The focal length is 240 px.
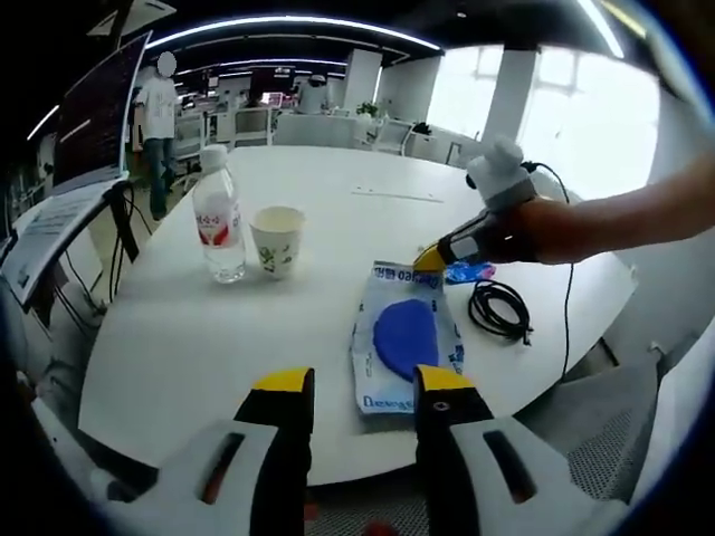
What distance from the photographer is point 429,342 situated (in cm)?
25.4

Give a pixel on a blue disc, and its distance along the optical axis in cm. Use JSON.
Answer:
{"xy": [406, 335], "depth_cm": 25.7}

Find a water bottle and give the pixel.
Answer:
[217, 216]

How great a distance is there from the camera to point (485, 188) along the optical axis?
0.735ft

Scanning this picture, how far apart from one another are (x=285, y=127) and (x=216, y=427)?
129.9 centimetres

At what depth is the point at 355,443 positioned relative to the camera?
16.4cm

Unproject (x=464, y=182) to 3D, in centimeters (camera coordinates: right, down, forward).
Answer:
(46.4, -39.1, 98.8)

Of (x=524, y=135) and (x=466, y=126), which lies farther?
(x=466, y=126)

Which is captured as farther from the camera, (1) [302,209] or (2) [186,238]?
(1) [302,209]

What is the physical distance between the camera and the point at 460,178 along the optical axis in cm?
104.8

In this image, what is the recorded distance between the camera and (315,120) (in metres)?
1.057

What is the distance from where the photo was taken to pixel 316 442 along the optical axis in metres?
0.159

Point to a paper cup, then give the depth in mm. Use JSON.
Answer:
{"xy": [275, 237], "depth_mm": 258}

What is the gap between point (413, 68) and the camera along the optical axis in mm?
4116

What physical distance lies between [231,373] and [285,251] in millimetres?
155

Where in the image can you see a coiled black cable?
[499,308]

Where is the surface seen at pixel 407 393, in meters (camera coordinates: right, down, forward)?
(0.041, 0.123, 0.203)

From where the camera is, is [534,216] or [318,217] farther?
[318,217]

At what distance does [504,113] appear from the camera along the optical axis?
2.317m

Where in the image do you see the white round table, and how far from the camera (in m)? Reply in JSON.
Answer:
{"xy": [200, 335], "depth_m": 0.212}

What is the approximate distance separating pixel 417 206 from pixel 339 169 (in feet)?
1.044

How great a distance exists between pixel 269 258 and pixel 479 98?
4.144m
